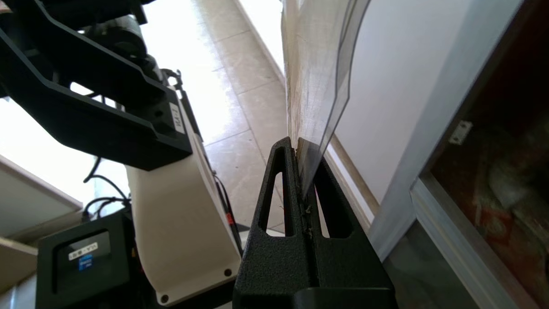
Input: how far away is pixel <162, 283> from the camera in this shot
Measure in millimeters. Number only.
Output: 390
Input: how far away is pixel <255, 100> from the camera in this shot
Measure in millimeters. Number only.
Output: 1666
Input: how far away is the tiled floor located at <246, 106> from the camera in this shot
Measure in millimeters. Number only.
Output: 1657
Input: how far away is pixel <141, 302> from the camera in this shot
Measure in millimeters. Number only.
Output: 413
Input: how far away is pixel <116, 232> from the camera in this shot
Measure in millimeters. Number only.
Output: 438
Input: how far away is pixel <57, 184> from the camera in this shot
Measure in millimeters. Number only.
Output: 1297
